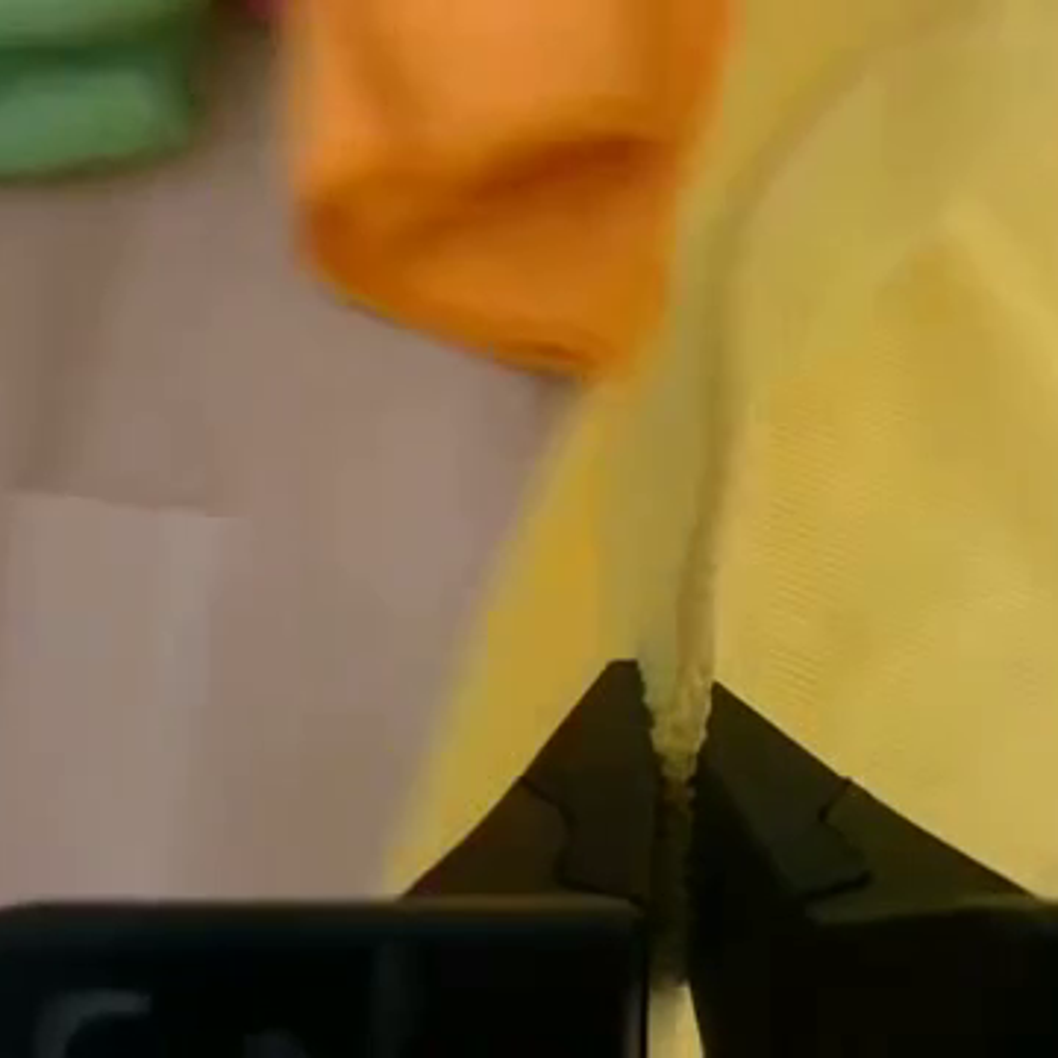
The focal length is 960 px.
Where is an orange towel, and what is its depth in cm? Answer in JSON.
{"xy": [495, 113], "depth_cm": 18.2}
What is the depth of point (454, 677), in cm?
18.9
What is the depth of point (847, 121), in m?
0.205
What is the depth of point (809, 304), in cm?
19.9
